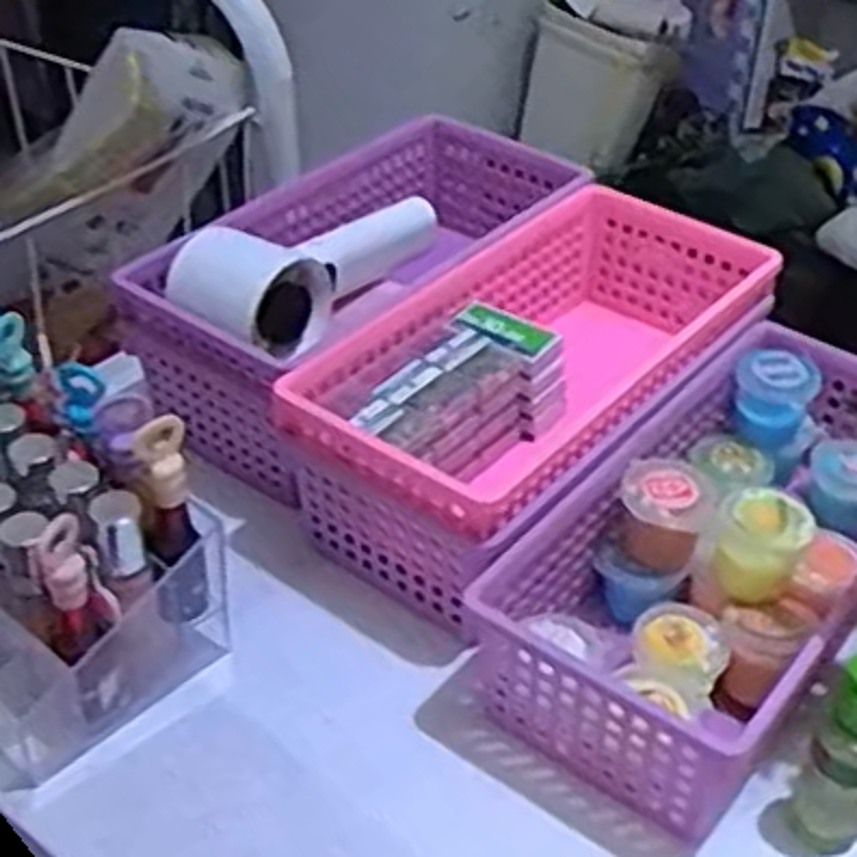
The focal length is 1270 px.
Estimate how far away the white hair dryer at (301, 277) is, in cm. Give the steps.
Opposite edges: (163, 282), (432, 242)
True size ≈ 13.3 cm
Apparent size = √((432 − 163)² + (282 − 242)²) = 272 px
Distance = focal length × true size ÷ apparent size = 1270 × 13.3 ÷ 272 = 62.1 cm
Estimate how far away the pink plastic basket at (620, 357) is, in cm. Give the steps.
Opposite edges: (660, 208), (323, 554)
True size ≈ 22.7 cm
Apparent size = √((660 − 323)² + (554 − 208)²) = 483 px
Distance = focal length × true size ÷ apparent size = 1270 × 22.7 ÷ 483 = 59.7 cm
